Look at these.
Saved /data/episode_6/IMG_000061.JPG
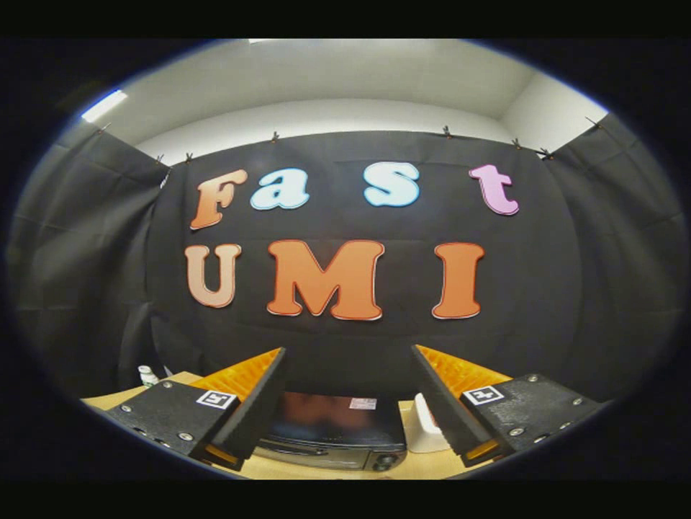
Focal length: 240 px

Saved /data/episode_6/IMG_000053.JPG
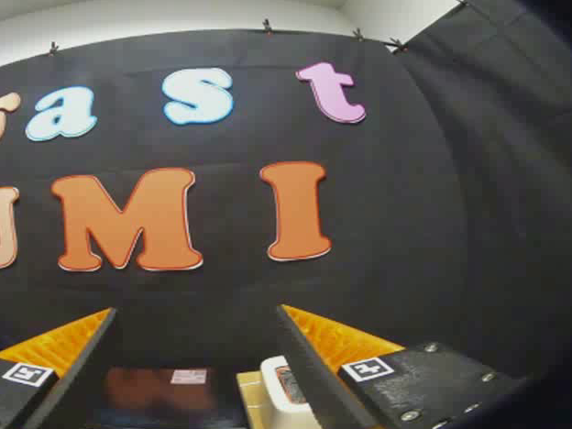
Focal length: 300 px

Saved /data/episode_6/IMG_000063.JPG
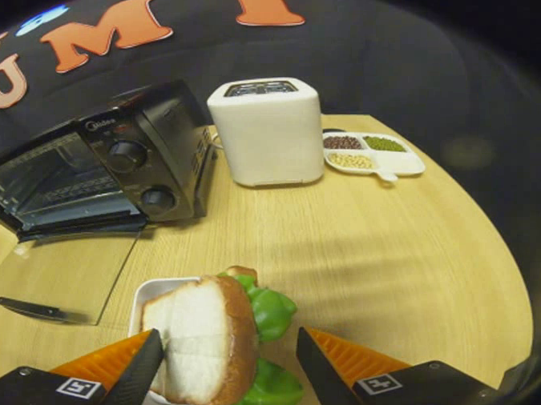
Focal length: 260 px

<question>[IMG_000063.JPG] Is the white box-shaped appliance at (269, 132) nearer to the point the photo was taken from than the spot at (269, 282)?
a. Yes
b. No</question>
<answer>b</answer>
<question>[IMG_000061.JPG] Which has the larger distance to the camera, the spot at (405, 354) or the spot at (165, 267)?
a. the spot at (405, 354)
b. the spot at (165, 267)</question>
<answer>b</answer>
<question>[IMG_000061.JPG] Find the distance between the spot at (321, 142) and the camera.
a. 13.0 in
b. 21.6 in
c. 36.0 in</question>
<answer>c</answer>
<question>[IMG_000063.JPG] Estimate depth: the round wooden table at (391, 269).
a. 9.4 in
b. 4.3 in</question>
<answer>a</answer>
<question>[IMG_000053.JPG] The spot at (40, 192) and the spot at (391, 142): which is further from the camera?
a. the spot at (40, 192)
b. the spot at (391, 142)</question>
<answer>b</answer>
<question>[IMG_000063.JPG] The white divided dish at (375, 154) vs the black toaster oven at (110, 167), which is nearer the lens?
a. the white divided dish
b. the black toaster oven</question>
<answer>b</answer>
